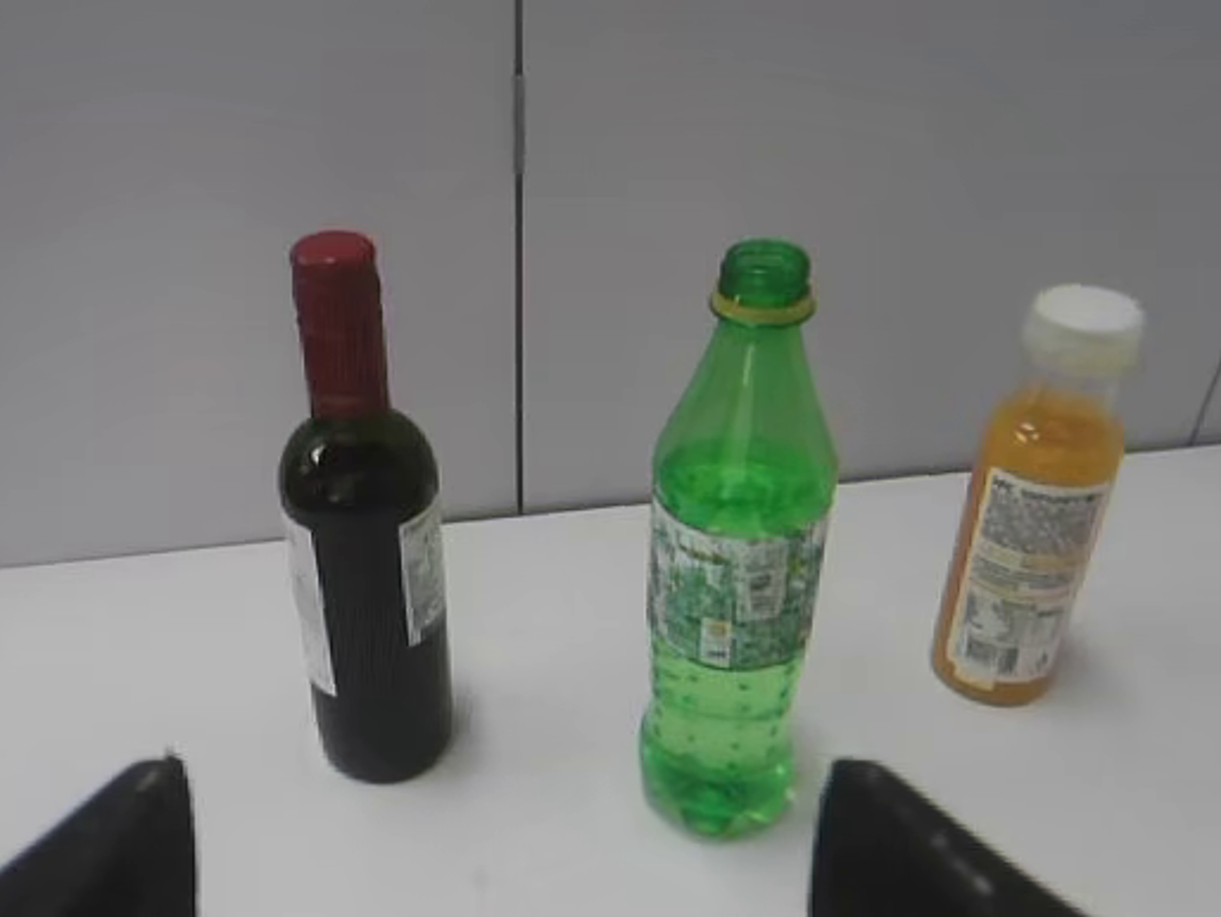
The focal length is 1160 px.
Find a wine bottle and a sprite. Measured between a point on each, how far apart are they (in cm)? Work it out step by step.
Wine bottle: at (362, 559), depth ≈ 41.6 cm
Sprite: at (735, 559), depth ≈ 36.3 cm
Difference in the image plane ≈ 12.2 cm
Depth difference = 41.6 − 36.3 = 5.3 cm
Straight-line distance = √(difference in the image plane² + depth difference²) = √(12.2² + 5.3²) = 13.3 cm
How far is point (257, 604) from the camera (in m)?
0.57
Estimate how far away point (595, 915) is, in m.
0.42
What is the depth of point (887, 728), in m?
0.50
